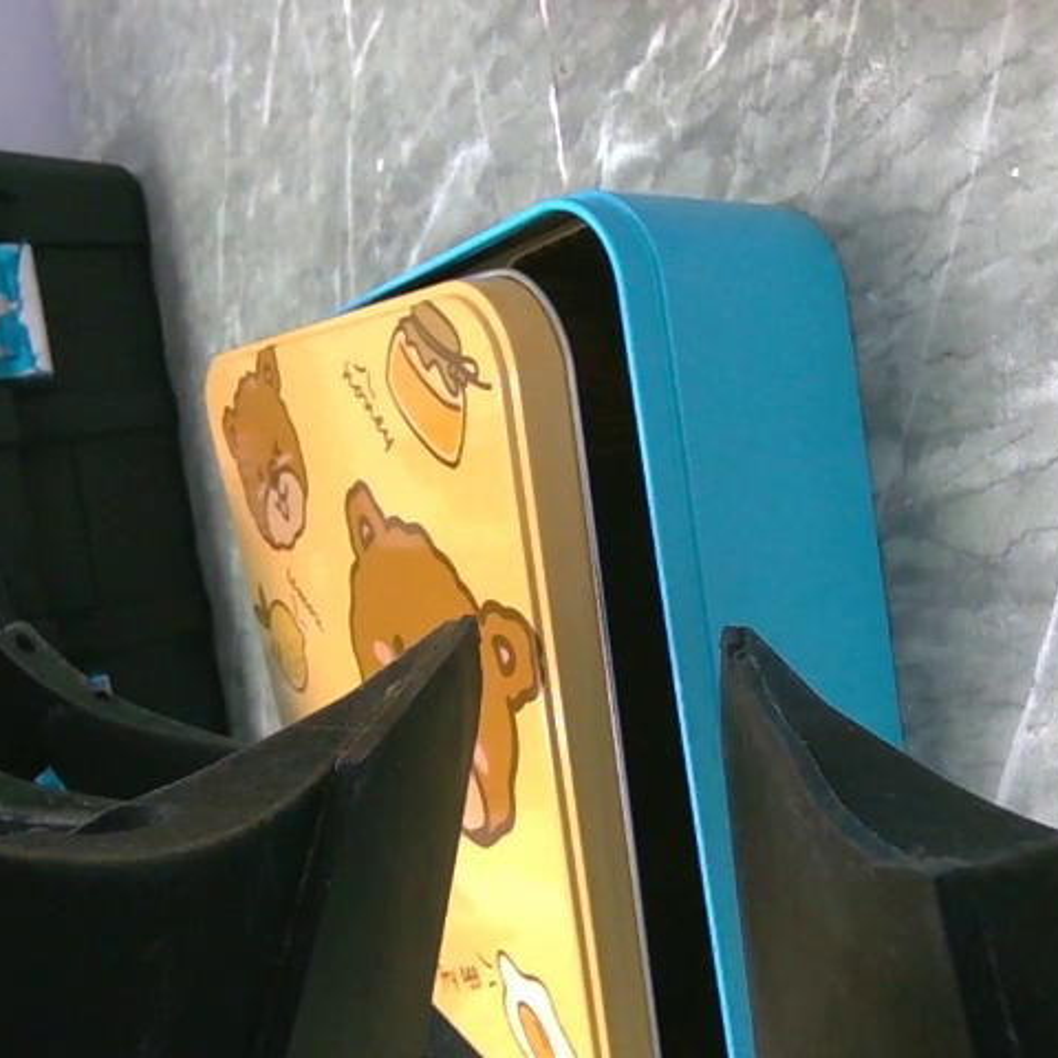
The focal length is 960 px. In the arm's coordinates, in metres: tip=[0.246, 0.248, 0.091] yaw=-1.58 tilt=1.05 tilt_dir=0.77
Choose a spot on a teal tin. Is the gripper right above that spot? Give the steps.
Teal tin: pixel (693, 285)
Going straight down, the gripper lands at: (775, 596)
Error right in the picture ~ -0.013 m
Error up in the picture ~ 0.056 m
Picture right, in the arm's axes = (cos(yaw), sin(yaw)) = (cos(-1.58), sin(-1.58)) = (-0.009, -1.000)
Picture up, in the arm's axes = (-sin(yaw), cos(yaw)) = (1.000, -0.009)
Move = error right * picture right + error up * picture up = -0.013 * (-0.009, -1.000) + 0.056 * (1.000, -0.009) = (0.056, 0.012) m
New position = tip + move = (0.246, 0.248) + (0.056, 0.012) = (0.302, 0.260) m
Length of the move = sqrt(0.056**2 + 0.012**2) = 0.057 m
Lined up (within 0.02 m)? 0.057 >= 0.02, so no
